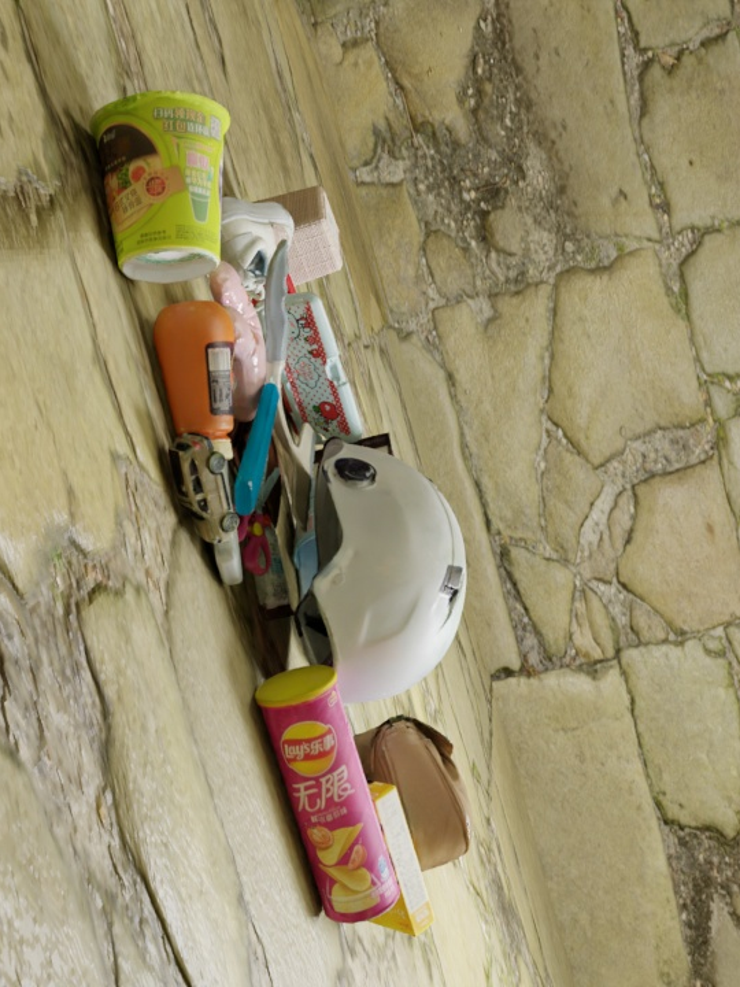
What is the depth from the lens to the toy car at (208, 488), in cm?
98.1
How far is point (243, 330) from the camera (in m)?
1.117
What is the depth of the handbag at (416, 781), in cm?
123.6
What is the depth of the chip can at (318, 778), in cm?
107.0
